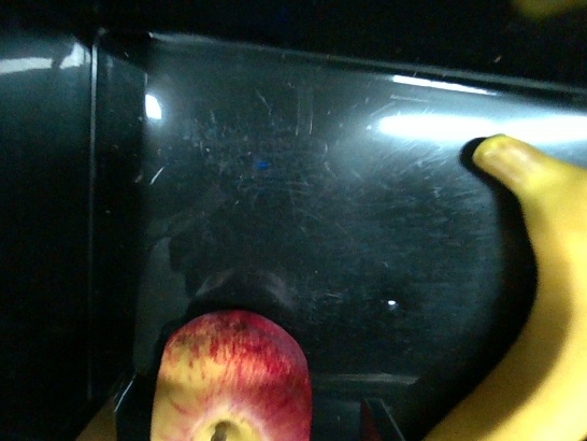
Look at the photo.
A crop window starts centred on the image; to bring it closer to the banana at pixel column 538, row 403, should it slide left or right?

right

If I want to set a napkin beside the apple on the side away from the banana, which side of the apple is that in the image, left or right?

left

